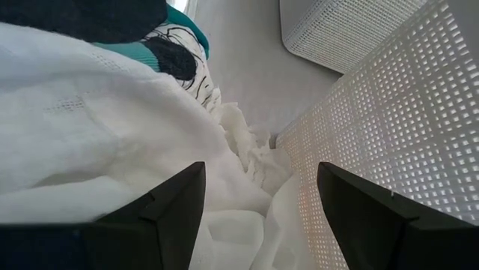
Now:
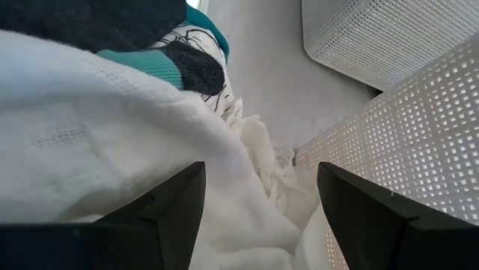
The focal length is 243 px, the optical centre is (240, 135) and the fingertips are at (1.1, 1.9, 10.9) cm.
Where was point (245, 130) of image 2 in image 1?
[224, 116]
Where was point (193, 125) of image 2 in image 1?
[169, 100]
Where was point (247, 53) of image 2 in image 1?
[227, 48]
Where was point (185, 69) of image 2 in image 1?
[161, 57]
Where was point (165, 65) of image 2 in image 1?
[145, 53]
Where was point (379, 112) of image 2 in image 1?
[338, 93]
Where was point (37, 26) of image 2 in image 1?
[37, 24]
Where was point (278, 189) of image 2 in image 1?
[255, 165]
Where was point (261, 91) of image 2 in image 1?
[241, 82]
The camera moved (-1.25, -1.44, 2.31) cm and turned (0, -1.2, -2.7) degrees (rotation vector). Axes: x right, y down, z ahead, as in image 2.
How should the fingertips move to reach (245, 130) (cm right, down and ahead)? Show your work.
Match in image 1: (224, 116)
Lens distortion: small
Corrected for the turn = (224, 116) rotated by (0, 1.2, 2.7) degrees = (230, 115)
Shift in x = 230 - 245 = -15 px
Pixels from centre = 230 - 240 = -10 px
Depth = (focal length * move right - pixels from centre * move ahead) / shift = (243 * (-1.25) - (-10) * 2.31) / (-15) = (-303.75 - (-23.1)) / (-15) = -280.65 / (-15) = 18.7 cm
Right of the camera = (x - centre x) * depth / focal length = (245 - 240) * 18.7 / 243 = 0.4 cm
Down from the camera = (y - centre y) * depth / focal length = (130 - 135) * 18.7 / 243 = -0.4 cm
Offset = (right, down, depth) - fingertips = (0.4, -0.4, 18.7) - (1.1, 1.9, 10.9) = (-0.7, -2.3, 7.8) cm
Is that point where the fingertips would close? no
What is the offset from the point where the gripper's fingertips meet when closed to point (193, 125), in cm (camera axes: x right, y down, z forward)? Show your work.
Match in image 1: (169, 100)
Lens distortion: small
Corrected for the turn = (169, 100) rotated by (0, 1.2, 2.7) degrees = (176, 97)
Shift in y = 97 - 125 = -28 px
Pixels from centre = 97 - 135 = -38 px
Depth = (focal length * move down - pixels from centre * move ahead) / shift = (243 * (-1.44) - (-38) * 2.31) / (-28) = (-349.92 - (-87.78)) / (-28) = -262.14 / (-28) = 9.4 cm
Right of the camera = (x - centre x) * depth / focal length = (193 - 240) * 9.4 / 243 = -1.8 cm
Down from the camera = (y - centre y) * depth / focal length = (125 - 135) * 9.4 / 243 = -0.4 cm
Offset = (right, down, depth) - fingertips = (-1.8, -0.4, 9.4) - (1.1, 1.9, 10.9) = (-2.9, -2.3, -1.5) cm
Is that point where the fingertips would close? no
